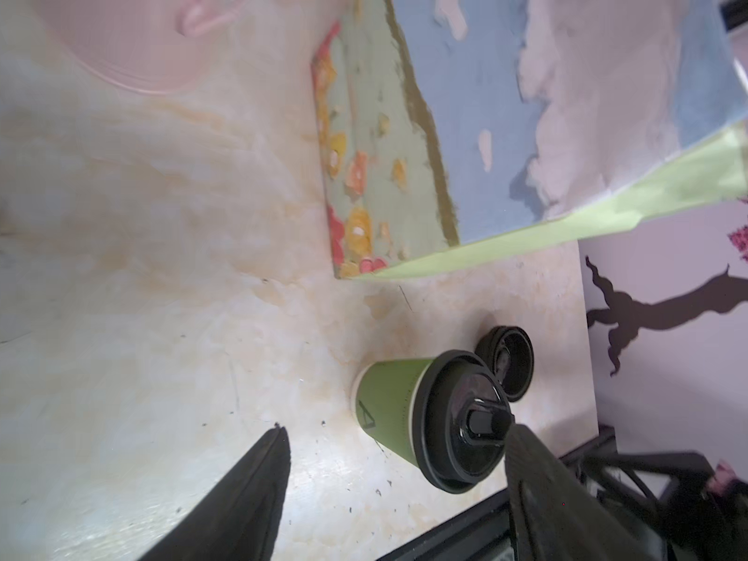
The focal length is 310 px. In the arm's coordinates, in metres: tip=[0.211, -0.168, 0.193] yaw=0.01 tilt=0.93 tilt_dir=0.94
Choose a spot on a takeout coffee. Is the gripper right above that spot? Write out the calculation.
Takeout coffee: pixel (393, 388)
Where the gripper would land: (237, 390)
Gap right in the image ≈ 0.095 m
Gap up in the image ≈ 0.000 m
Image right, in the arm's axes = (cos(yaw), sin(yaw)) = (cos(0.01), sin(0.01)) = (1.000, 0.010)
Image up, in the arm's axes = (-sin(yaw), cos(yaw)) = (-0.010, 1.000)
Move = gap right × image right + gap up × image up = 0.095 × (1.000, 0.010) + 0.000 × (-0.010, 1.000) = (0.095, 0.001) m
Target = tip + move = (0.211, -0.168) + (0.095, 0.001) = (0.306, -0.167) m
Length of the move = √(0.095² + 0.001²) = 0.095 m
Lined up (within 0.02 m)? 0.095 ≥ 0.02, so no
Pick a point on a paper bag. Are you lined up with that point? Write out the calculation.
Paper bag: pixel (476, 121)
Where the gripper would land: (237, 390)
Gap right in the image ≈ 0.066 m
Gap up in the image ≈ 0.140 m
Image right, in the arm's axes = (cos(yaw), sin(yaw)) = (cos(0.01), sin(0.01)) = (1.000, 0.010)
Image up, in the arm's axes = (-sin(yaw), cos(yaw)) = (-0.010, 1.000)
Move = gap right × image right + gap up × image up = 0.066 × (1.000, 0.010) + 0.140 × (-0.010, 1.000) = (0.065, 0.141) m
Target = tip + move = (0.211, -0.168) + (0.065, 0.141) = (0.276, -0.027) m
Length of the move = √(0.065² + 0.141²) = 0.155 m
Lined up (within 0.02 m)? 0.155 ≥ 0.02, so no
